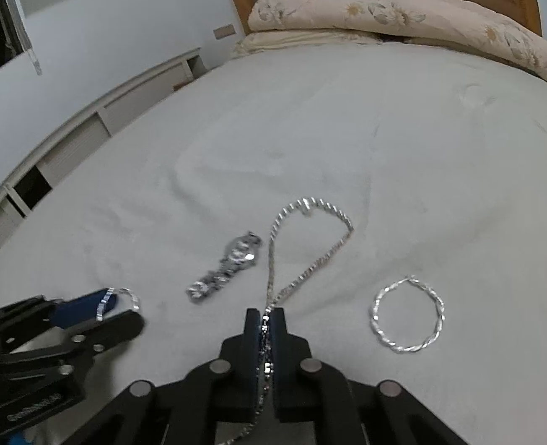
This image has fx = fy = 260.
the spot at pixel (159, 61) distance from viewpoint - 133.6 centimeters
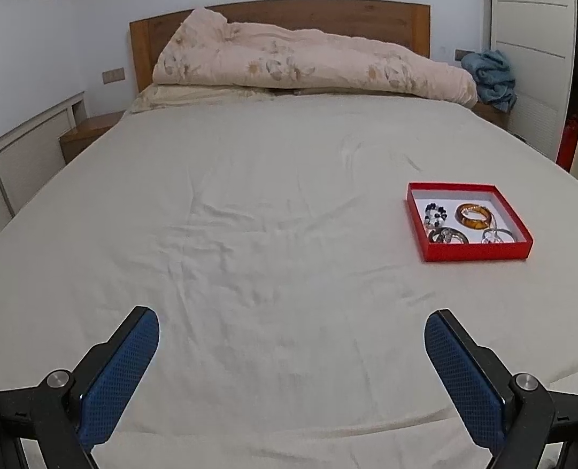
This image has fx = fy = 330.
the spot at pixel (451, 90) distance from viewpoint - 137.0 centimeters
